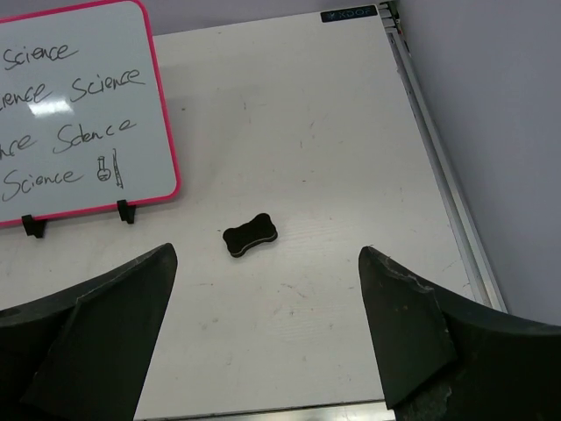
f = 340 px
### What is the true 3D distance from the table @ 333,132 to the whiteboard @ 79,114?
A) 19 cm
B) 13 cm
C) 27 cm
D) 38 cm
D)

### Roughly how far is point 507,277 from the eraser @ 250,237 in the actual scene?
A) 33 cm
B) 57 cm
A)

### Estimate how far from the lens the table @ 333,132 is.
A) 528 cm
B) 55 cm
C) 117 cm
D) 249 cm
B)

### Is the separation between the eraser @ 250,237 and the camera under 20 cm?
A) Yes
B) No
B)

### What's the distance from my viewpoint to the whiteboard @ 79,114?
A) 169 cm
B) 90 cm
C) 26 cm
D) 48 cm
D)

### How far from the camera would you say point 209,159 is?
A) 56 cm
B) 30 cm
A)

